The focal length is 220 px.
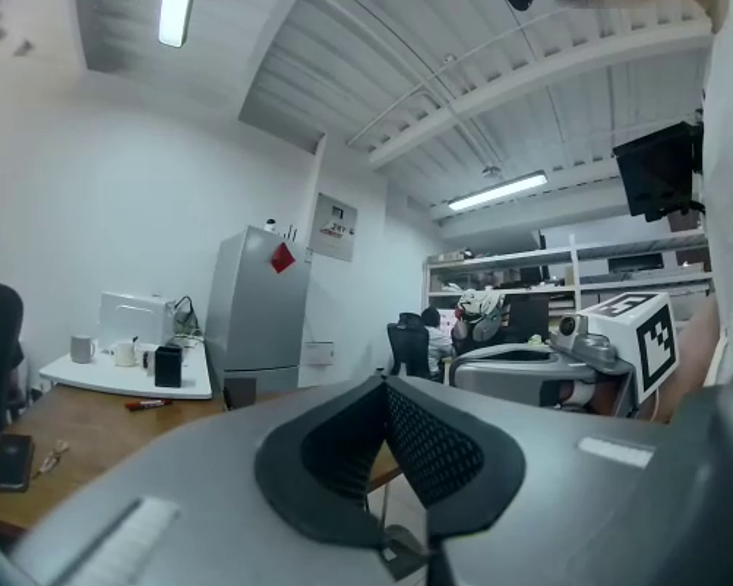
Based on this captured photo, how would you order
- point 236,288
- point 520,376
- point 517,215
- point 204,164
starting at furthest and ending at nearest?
1. point 517,215
2. point 204,164
3. point 236,288
4. point 520,376

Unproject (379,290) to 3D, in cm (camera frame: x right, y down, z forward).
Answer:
(14.6, -3.2, 245.4)

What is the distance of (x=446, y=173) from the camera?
2.492 m

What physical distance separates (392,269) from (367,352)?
113.4 centimetres

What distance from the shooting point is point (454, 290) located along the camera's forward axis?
9.895 feet

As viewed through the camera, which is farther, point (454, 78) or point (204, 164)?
point (204, 164)

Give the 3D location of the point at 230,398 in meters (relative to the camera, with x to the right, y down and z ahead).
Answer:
(-0.325, 0.255, 0.468)

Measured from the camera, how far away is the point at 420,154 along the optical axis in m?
2.241

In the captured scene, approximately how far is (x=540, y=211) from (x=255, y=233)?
357.4 cm

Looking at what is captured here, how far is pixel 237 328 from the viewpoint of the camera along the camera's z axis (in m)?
1.164

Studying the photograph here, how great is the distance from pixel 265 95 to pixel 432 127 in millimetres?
1596

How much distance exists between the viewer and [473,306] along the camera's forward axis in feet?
4.145

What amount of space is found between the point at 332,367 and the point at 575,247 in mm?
2806

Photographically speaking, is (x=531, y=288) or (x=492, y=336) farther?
(x=531, y=288)

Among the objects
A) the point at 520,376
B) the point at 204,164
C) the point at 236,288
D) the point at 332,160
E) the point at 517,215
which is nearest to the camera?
the point at 520,376

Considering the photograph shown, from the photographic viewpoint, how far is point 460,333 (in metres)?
1.307

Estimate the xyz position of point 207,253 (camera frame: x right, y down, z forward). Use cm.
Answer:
(-128.8, -29.4, 157.0)

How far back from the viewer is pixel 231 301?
3.741 feet

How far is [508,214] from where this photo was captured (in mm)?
2914

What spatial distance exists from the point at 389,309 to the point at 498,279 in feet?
5.006

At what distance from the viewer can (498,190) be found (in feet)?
6.511

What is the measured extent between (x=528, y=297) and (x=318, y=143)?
3.023 metres
